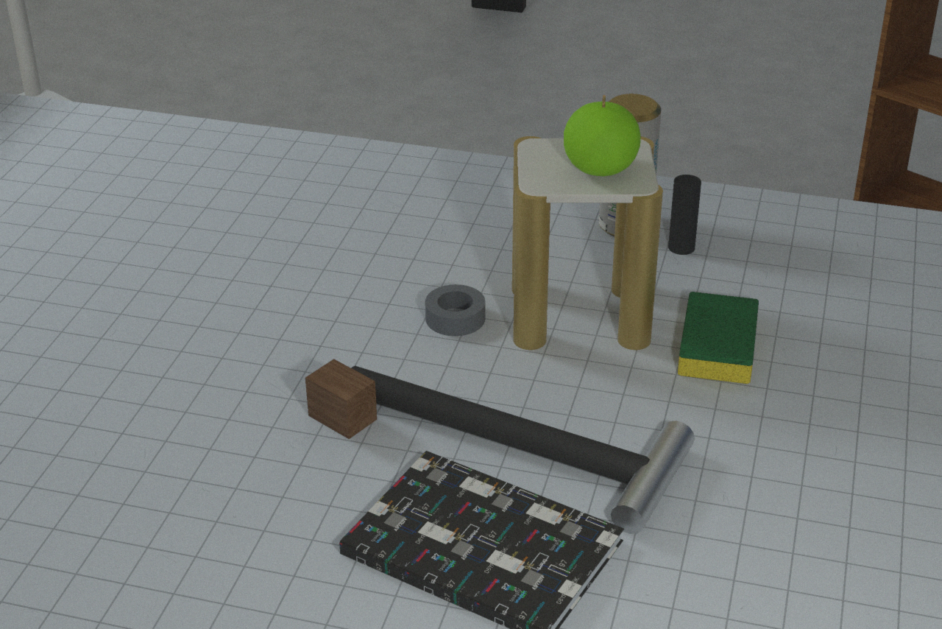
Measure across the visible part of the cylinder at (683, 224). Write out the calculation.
True size ≈ 7.9 cm
Opposite edges: (681, 254), (688, 174)
Size in the image = √((688 - 681)² + (254 - 174)²) = 80 px
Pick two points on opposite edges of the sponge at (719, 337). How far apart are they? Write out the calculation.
True size ≈ 6.1 cm
Opposite edges: (683, 333), (754, 341)
Size in the image = √((754 - 683)² + (341 - 333)²) = 71 px
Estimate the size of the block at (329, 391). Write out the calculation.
True size ≈ 6.7 cm
Opposite edges: (305, 377), (376, 418)
Size in the image = √((376 - 305)² + (418 - 377)²) = 82 px
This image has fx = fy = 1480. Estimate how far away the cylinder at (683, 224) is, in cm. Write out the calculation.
Distance from the camera = focal length · true size / size in the image = 1480 · 7.9 / 80 = 146.2 cm
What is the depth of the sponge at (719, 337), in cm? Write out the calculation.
Distance from the camera = focal length · true size / size in the image = 1480 · 6.1 / 71 = 127.2 cm
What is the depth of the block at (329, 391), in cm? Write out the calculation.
Distance from the camera = focal length · true size / size in the image = 1480 · 6.7 / 82 = 120.9 cm
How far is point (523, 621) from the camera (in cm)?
101.8
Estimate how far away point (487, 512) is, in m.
1.108
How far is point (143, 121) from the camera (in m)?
1.648
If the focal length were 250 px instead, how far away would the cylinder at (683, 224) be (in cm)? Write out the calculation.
Distance from the camera = focal length · true size / size in the image = 250 · 7.9 / 80 = 24.7 cm
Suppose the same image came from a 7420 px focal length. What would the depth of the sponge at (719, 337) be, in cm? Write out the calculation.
Distance from the camera = focal length · true size / size in the image = 7420 · 6.1 / 71 = 637.5 cm
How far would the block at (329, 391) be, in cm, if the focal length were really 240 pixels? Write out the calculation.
Distance from the camera = focal length · true size / size in the image = 240 · 6.7 / 82 = 19.6 cm
